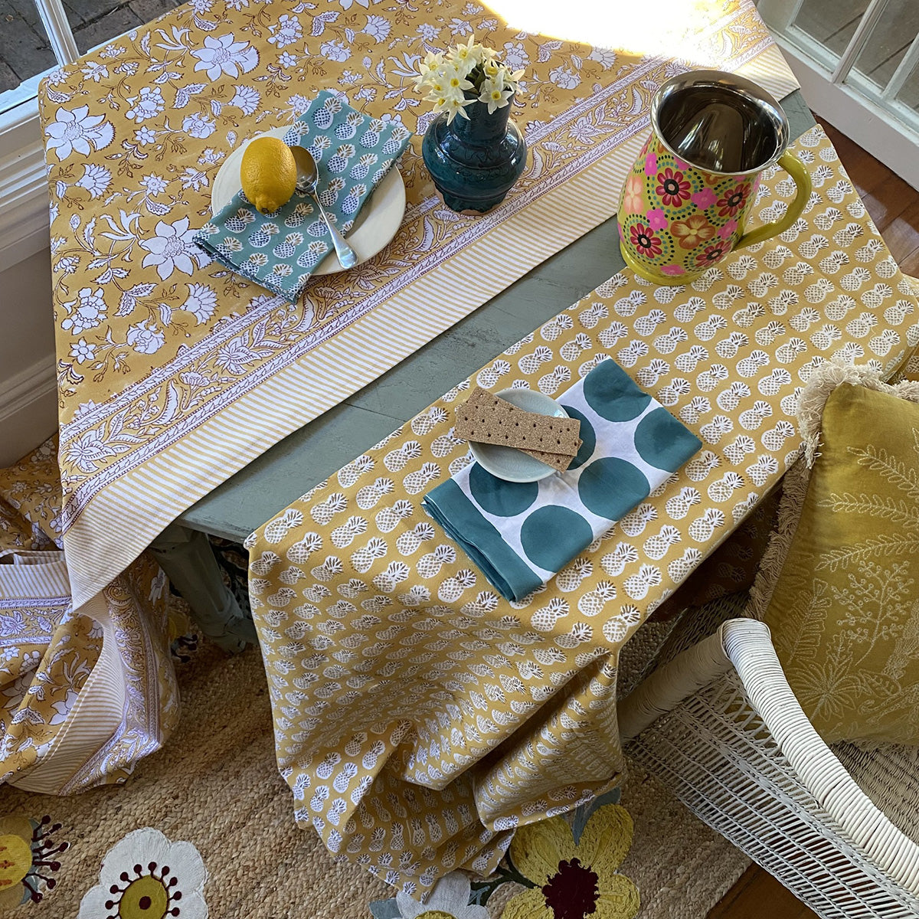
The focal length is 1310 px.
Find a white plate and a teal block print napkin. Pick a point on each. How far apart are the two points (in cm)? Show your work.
White plate: pixel (363, 228), depth ~ 126.5 cm
Teal block print napkin: pixel (571, 495), depth ~ 114.6 cm
Gap in the image plane ~ 31.9 cm
Depth gap = 126.5 - 114.6 = 11.9 cm
Distance = sqrt(gap in the image plane**2 + depth gap**2) = sqrt(31.9**2 + 11.9**2) = 34.0 cm
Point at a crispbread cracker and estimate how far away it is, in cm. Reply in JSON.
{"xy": [515, 426], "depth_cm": 115.3}
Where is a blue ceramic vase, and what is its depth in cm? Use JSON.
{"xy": [474, 157], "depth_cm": 123.2}
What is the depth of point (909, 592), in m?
1.20
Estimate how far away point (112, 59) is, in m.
1.37
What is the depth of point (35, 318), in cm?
168.7
